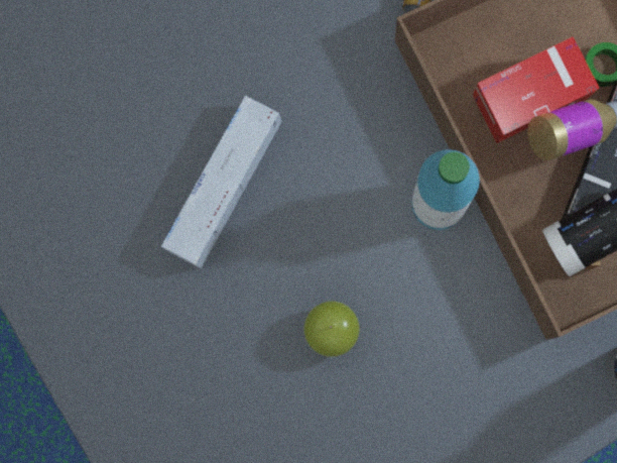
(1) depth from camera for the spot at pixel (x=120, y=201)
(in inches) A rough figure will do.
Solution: Close to 46 in.
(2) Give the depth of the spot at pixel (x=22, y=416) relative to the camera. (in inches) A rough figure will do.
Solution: About 76 in from the camera.
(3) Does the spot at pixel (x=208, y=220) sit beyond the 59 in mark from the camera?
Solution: No
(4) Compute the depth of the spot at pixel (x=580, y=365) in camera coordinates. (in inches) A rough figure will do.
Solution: Roughly 43 in.
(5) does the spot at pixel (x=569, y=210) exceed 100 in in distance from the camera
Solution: No
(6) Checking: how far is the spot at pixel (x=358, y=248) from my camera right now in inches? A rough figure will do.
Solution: It's 45 in away.
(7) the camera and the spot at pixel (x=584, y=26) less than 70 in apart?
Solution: Yes
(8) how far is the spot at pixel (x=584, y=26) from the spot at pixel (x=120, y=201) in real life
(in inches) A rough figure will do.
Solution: That's roughly 23 in.
